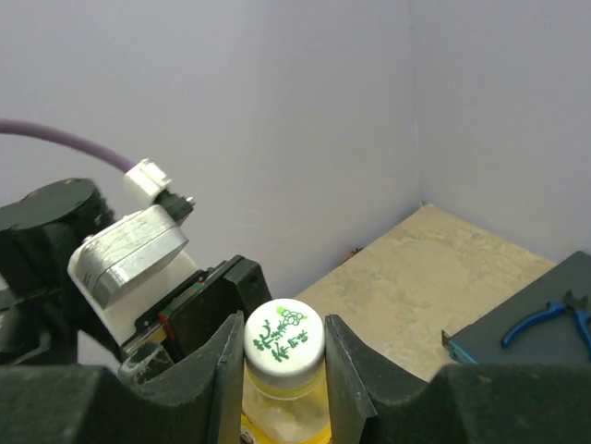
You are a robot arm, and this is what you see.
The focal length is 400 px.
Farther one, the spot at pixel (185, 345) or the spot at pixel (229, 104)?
the spot at pixel (229, 104)
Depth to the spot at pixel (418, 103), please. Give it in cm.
81.6 cm
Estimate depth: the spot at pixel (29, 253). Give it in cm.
23.1 cm
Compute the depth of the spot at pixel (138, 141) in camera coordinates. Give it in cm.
57.4 cm
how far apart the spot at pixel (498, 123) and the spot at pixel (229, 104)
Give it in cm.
45.4 cm
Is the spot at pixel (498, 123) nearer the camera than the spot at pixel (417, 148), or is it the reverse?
the spot at pixel (498, 123)
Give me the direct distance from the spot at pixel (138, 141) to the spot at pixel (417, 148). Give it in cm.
58.3 cm
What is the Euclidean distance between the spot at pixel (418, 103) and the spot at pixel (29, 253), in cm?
75.8 cm
